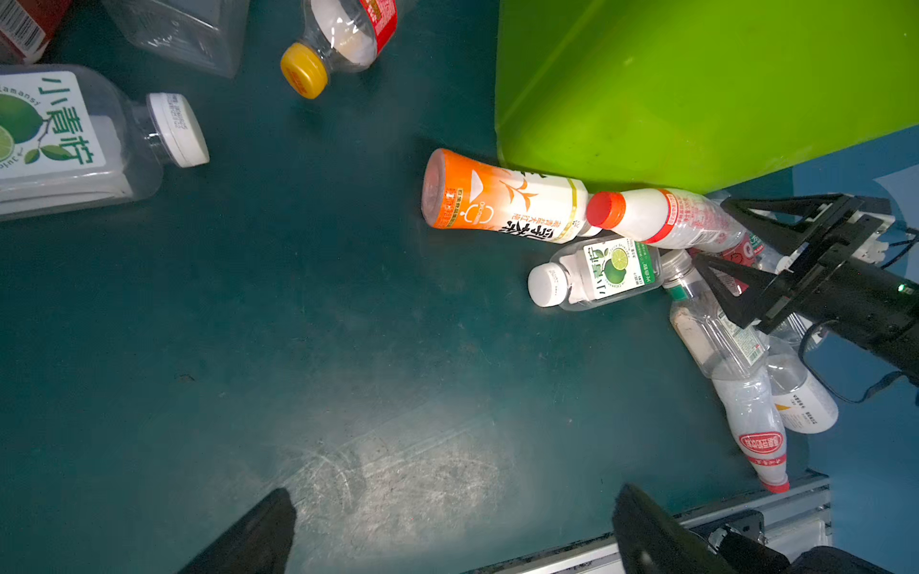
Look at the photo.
Suppose the lime bottle @ (87, 146) and the yellow cap @ (301, 64) switched positions. On which side of the yellow cap @ (301, 64) would the lime bottle @ (87, 146) then be, left or right?
(1) left (2) right

2

In this photo, which way should my eyes move to go from the lime bottle @ (87, 146) to the yellow cap @ (301, 64), right or left?
(1) right (2) left

1

